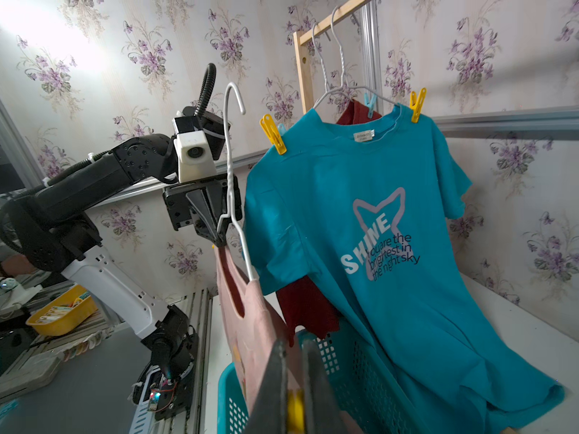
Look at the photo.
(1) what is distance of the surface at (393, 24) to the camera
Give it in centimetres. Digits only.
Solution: 69.8
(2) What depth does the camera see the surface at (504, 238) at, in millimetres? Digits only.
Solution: 562
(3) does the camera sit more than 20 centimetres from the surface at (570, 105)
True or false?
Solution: True
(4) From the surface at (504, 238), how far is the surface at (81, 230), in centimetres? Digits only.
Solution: 90.0
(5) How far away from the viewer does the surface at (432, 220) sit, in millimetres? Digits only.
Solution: 481
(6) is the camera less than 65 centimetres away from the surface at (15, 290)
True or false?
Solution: False
